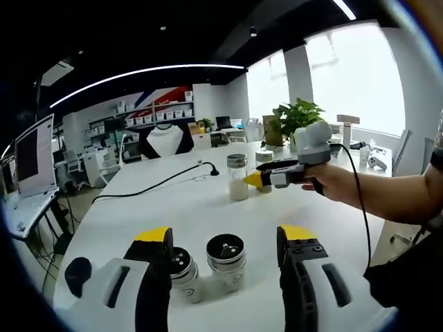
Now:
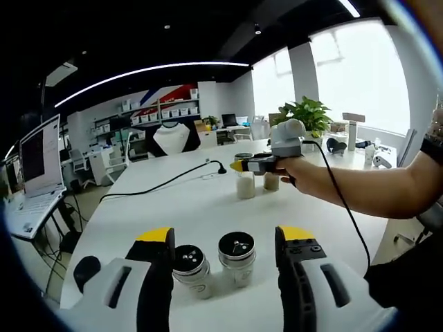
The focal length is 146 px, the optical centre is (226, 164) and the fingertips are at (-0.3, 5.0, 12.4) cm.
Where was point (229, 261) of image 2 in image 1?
[218, 264]
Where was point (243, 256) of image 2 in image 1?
[233, 259]
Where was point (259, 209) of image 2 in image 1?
[251, 210]
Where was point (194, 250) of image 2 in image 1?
[181, 253]
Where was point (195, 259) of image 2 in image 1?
[182, 261]
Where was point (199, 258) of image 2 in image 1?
[186, 261]
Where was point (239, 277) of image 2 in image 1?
[230, 280]
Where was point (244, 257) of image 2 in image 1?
[234, 260]
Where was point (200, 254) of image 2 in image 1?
[187, 257]
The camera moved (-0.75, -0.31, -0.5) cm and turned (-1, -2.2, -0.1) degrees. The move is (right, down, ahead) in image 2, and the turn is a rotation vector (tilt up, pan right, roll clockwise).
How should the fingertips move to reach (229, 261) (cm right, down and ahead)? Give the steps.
Same point in image 1: (218, 264)
Lens distortion: too large to triangulate
Depth by eye ≈ 13.6 cm
Right of the camera ≈ 0.4 cm
Down from the camera ≈ 10.7 cm
Offset = (right, down, depth) - fingertips = (0.4, 10.7, 13.6) - (-0.3, 5.0, 12.4) = (0.7, 5.7, 1.2) cm
Between the fingers? no
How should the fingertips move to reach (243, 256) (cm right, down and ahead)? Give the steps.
Same point in image 1: (233, 259)
Lens distortion: too large to triangulate
Depth by eye ≈ 13.4 cm
Right of the camera ≈ 1.9 cm
Down from the camera ≈ 9.9 cm
Offset = (right, down, depth) - fingertips = (1.9, 9.9, 13.4) - (-0.3, 5.0, 12.4) = (2.2, 4.9, 1.0) cm
Between the fingers? no
